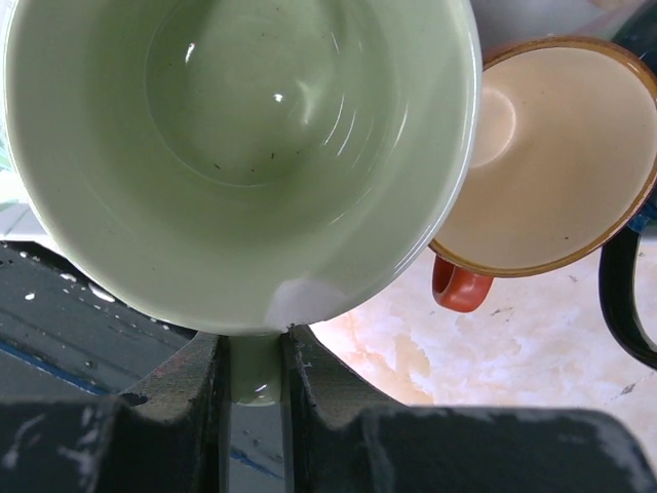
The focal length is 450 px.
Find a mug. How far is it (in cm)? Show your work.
Position in the image: (574, 115)
Opposite edges: (525, 276), (597, 39)
Apparent span = √((597 - 525)² + (276 - 39)²) = 248 px
True span ≈ 5.9 cm
Distance from the camera = focal length · true span / apparent span = 450 · 5.9 / 248 = 10.7 cm
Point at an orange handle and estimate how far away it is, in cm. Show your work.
Position in the image: (460, 287)
Opposite edges: (432, 278), (484, 298)
Apparent span = √((484 - 432)² + (298 - 278)²) = 56 px
True span ≈ 1.7 cm
Distance from the camera = focal length · true span / apparent span = 450 · 1.7 / 56 = 13.7 cm
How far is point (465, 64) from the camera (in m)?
0.090
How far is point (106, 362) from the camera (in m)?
0.239
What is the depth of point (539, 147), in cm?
12.4
